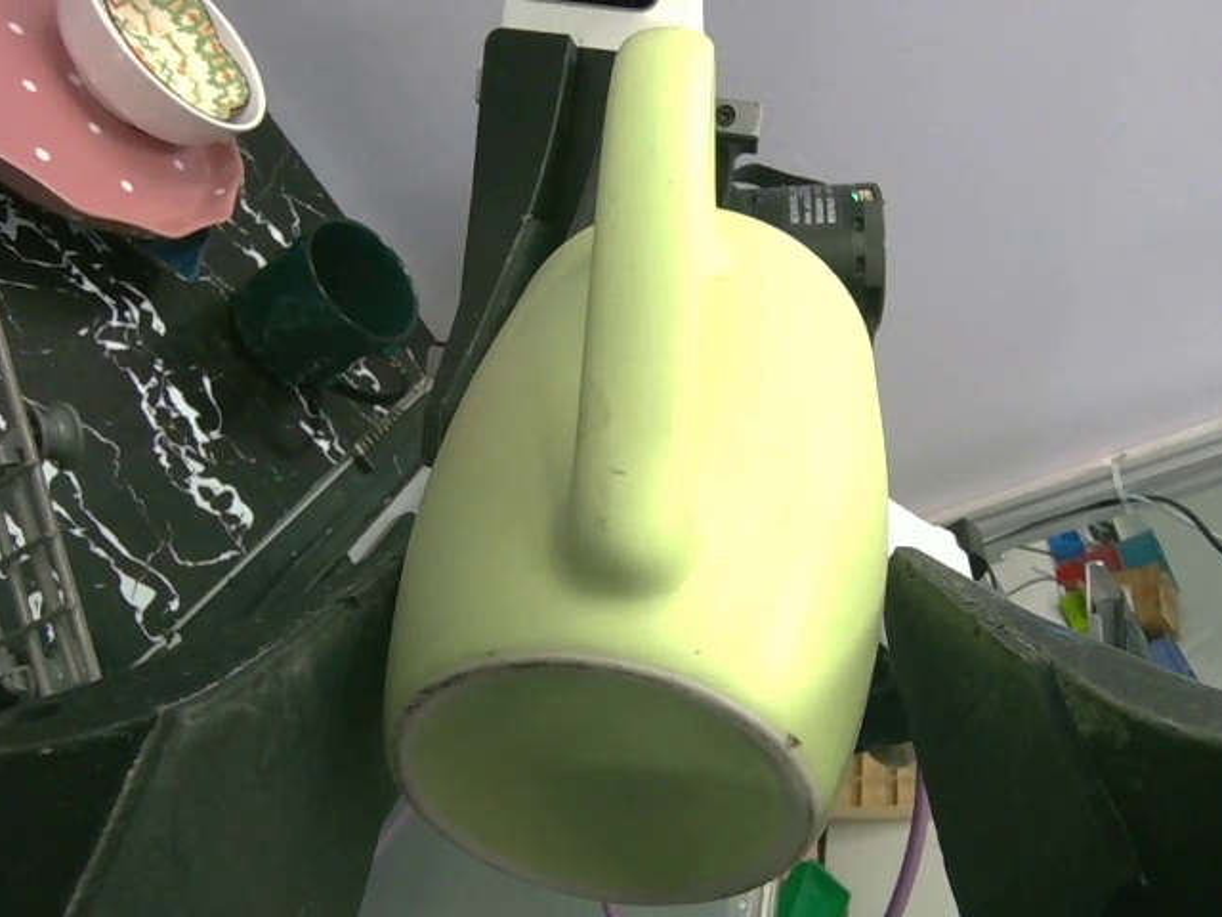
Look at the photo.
If you edit the photo so the pale yellow-green mug at pixel 634,631 and the dark green mug at pixel 327,306 trade places, would the pale yellow-green mug at pixel 634,631 then be on the left or right of the dark green mug at pixel 327,306?
Answer:
left
Scanning the photo from the right edge inward, does the dark green mug at pixel 327,306 show up later than the pale yellow-green mug at pixel 634,631?
Answer:
yes
If someone wrongly assumed the pale yellow-green mug at pixel 634,631 and the dark green mug at pixel 327,306 were equally far from the camera, would they overestimate or underestimate how big the pale yellow-green mug at pixel 634,631 is compared with the dark green mug at pixel 327,306?
Answer:
overestimate
